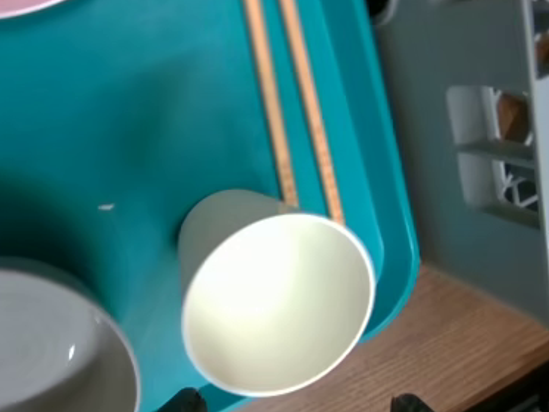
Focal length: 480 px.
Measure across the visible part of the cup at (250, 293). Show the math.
True span ≈ 7.4 cm
Edges: (184, 293), (373, 293)
Span in pixels = 373 − 184 = 189 px
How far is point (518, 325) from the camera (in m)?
0.360
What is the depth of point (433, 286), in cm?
31.7
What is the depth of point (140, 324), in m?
0.252
